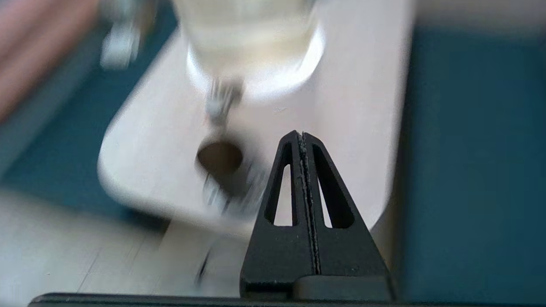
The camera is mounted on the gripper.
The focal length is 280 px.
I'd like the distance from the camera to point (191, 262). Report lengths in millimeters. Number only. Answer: 1184
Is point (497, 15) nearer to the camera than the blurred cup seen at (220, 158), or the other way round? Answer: blurred cup seen at (220, 158)
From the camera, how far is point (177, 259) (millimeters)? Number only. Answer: 1200
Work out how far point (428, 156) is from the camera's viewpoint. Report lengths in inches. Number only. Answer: 34.5
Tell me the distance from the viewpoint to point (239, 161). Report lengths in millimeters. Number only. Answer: 419
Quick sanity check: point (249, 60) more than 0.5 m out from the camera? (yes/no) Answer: No
